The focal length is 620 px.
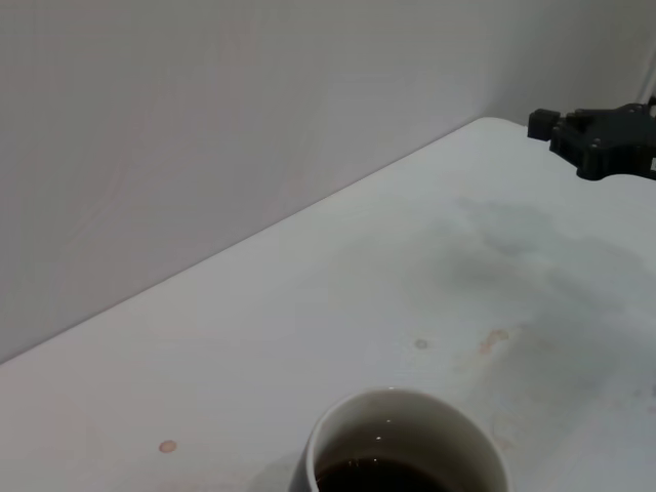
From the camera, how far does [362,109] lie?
52.9 centimetres

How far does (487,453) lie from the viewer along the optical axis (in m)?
0.26

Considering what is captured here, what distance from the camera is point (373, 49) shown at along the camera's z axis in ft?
1.66

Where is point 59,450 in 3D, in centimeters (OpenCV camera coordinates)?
(-13.5, 10.5, 32.7)

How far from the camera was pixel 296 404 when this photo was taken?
1.204ft

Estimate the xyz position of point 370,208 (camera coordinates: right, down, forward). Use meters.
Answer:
(0.044, -0.035, 0.551)

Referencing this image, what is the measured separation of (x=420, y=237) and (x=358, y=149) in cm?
9.9

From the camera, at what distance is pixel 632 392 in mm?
401

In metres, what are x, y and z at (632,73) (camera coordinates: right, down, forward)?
(0.536, -0.302, 1.084)

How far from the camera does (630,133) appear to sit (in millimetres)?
415

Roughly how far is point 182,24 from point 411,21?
234 millimetres

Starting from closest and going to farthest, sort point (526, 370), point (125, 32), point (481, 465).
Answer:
point (481, 465) < point (125, 32) < point (526, 370)

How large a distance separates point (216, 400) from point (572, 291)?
284mm

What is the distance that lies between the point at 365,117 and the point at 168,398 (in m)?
0.29

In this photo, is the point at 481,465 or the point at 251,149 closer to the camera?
the point at 481,465

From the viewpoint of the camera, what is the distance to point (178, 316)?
16.45 inches

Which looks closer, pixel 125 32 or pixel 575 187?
pixel 125 32

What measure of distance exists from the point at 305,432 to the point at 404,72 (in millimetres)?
337

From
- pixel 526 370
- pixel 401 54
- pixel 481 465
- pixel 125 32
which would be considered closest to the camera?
pixel 481 465

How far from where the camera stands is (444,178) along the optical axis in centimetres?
60.7

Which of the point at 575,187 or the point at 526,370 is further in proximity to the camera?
the point at 575,187

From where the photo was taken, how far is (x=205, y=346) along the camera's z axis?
397mm

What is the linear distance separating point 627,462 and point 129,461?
273mm
